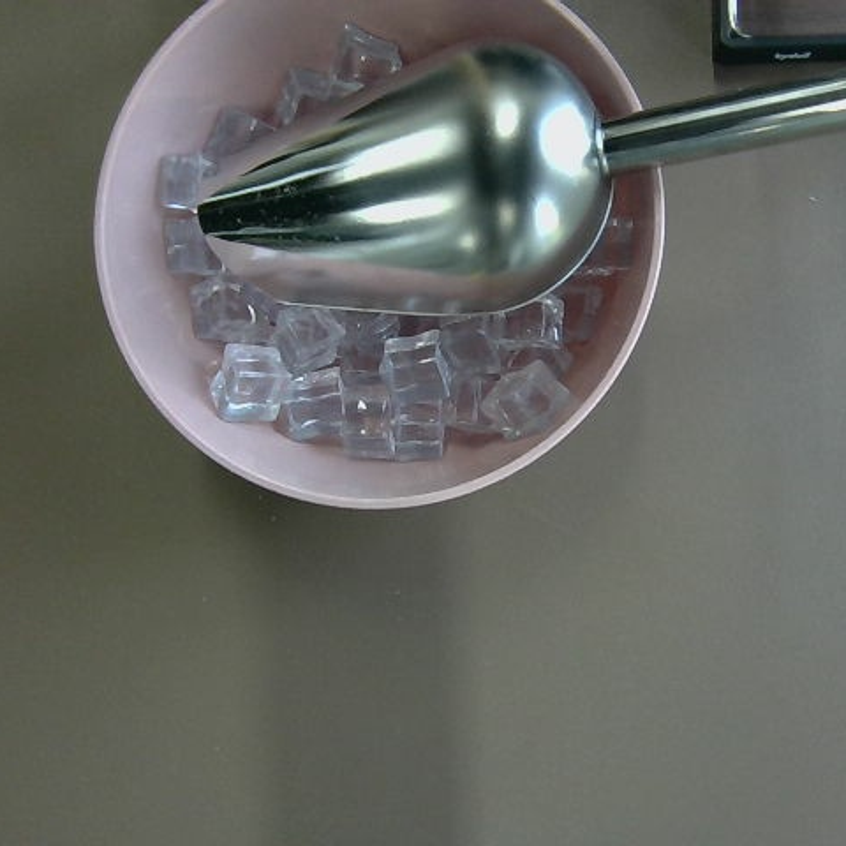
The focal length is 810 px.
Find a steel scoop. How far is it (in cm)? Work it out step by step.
Location: (453, 194)
Endpoints: (509, 44), (600, 231)
Size in pixels = sqrt((600 - 509)**2 + (231 - 44)**2) = 208 px
Physical size ~ 6.8 cm
Depth = focal length * physical size / size in pixels = 810 * 6.8 / 208 = 26.5 cm
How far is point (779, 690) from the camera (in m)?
0.36
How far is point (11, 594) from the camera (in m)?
0.38
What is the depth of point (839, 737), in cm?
36.1
